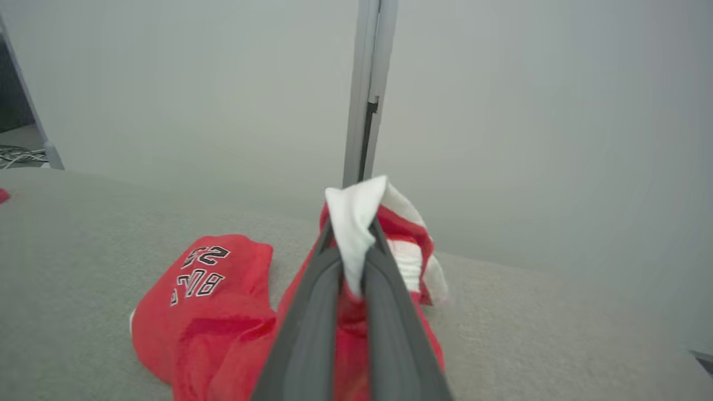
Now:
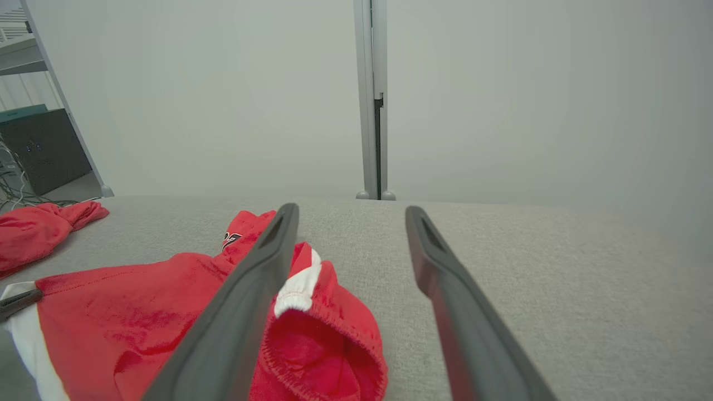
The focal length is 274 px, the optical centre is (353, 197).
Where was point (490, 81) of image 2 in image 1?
[504, 108]
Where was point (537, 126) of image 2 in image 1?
[545, 169]
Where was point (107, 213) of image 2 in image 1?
[7, 196]
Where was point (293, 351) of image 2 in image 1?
out of view
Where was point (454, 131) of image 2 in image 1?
[451, 157]
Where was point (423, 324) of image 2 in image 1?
out of view
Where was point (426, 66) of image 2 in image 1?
[434, 76]
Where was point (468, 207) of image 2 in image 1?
[454, 270]
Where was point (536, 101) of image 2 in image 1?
[550, 141]
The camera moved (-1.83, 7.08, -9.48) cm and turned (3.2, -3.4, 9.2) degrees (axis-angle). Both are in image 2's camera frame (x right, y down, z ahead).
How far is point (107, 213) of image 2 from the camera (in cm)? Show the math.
Match in image 1: (7, 196)
Lens distortion: too large to triangulate
Estimated depth ≈ 47.5 cm
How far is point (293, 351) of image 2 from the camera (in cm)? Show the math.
Match in image 1: out of view, so can't triangulate
Estimated depth ≈ 17.6 cm
